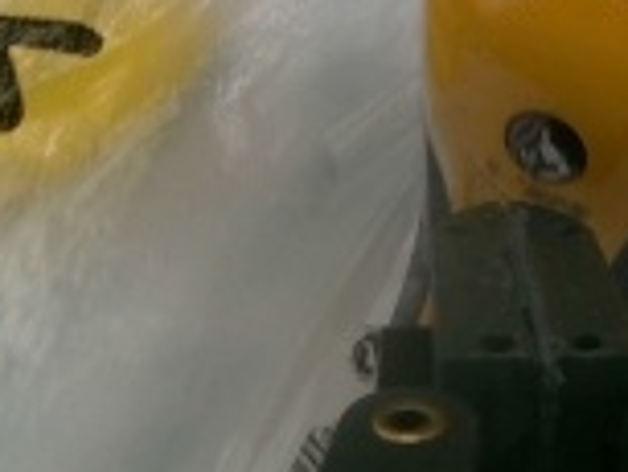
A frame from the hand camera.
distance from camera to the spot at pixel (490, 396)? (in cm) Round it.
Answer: 8 centimetres
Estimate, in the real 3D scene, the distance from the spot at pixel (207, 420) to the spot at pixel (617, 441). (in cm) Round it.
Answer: 14 centimetres
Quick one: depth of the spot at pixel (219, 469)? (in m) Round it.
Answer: 0.20 metres
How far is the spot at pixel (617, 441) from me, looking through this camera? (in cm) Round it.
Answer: 8 centimetres
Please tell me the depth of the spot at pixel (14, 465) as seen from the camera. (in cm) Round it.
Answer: 20 centimetres
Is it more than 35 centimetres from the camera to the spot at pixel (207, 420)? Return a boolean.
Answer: False
